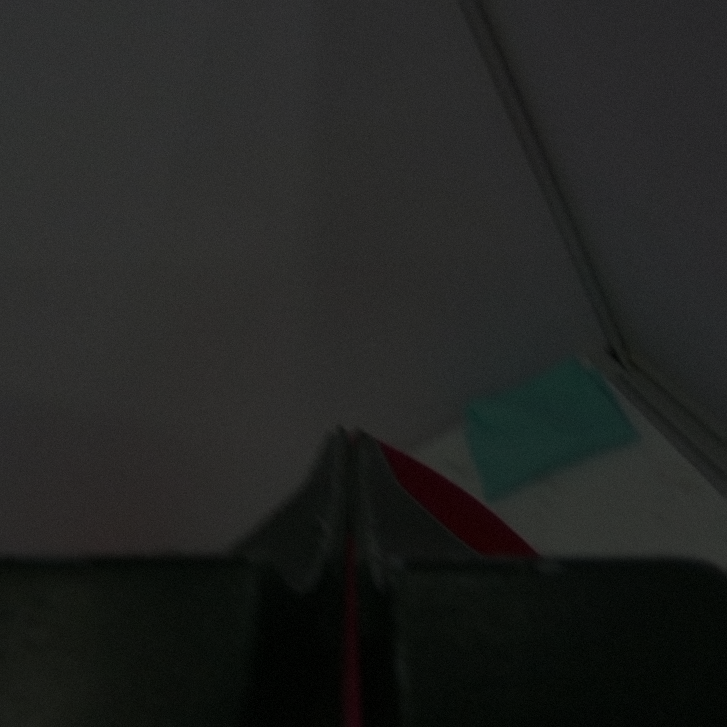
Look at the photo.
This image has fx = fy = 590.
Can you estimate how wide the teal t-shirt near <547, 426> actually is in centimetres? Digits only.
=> 22.0
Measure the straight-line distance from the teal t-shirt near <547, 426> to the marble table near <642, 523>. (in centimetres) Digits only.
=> 19.5
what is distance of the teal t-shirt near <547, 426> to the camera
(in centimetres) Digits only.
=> 84.5
